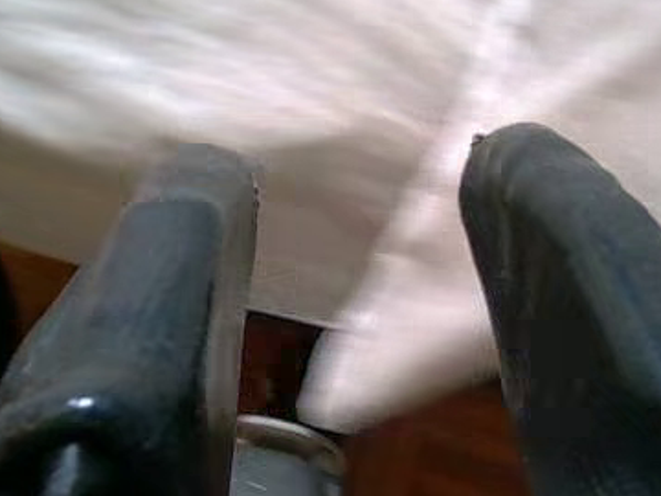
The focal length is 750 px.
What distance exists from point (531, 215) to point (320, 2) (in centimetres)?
18.4

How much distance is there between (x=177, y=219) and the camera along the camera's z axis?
0.230ft

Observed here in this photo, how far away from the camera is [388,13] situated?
0.238 metres

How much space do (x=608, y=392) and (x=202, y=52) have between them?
0.693 feet

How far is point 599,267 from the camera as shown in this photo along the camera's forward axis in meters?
0.064

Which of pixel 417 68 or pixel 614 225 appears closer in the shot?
pixel 614 225

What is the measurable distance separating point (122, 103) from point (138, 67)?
14 mm

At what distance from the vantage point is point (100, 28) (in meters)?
0.251

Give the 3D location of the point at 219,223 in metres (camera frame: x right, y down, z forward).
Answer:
(-0.011, -0.002, 0.072)

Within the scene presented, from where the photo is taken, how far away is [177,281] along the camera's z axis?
0.063 meters

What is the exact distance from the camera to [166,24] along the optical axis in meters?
0.248

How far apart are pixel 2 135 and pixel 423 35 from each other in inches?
6.06

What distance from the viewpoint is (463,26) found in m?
0.235

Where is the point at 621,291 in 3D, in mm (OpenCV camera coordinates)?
(25, 4, 62)

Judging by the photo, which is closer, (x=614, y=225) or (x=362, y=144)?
(x=614, y=225)

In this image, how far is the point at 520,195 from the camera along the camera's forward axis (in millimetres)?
78

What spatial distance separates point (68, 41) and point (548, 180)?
218 millimetres

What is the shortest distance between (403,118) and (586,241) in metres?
0.177

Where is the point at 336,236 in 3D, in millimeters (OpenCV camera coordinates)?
(2, -4, 270)

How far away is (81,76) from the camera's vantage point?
255mm
